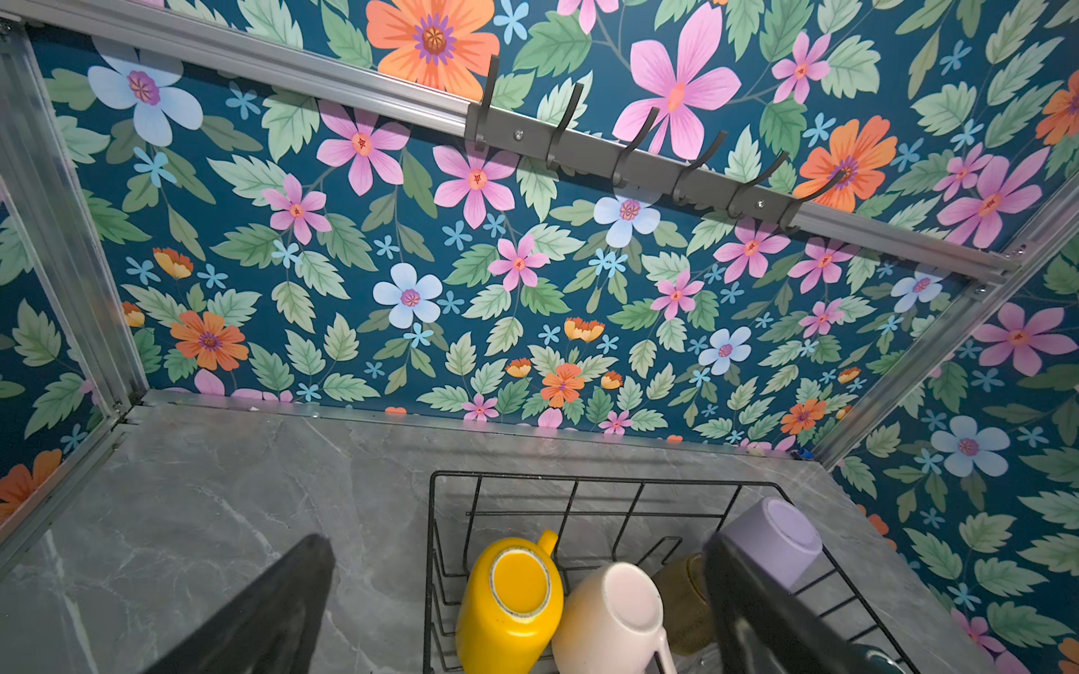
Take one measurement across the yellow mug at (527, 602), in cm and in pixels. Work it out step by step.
Real span ≈ 8.2 cm
Opposite edges: (462, 602), (563, 602)
Span in pixels = 563 - 462 = 101 px
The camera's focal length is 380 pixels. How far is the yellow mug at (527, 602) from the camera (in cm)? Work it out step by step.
Depth = focal length * real span / span in pixels = 380 * 8.2 / 101 = 30.9 cm
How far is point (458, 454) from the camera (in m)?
0.544
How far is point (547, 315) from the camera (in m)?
0.543
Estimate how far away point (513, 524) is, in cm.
48.3
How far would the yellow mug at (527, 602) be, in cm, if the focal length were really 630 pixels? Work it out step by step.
Depth = focal length * real span / span in pixels = 630 * 8.2 / 101 = 51.1 cm
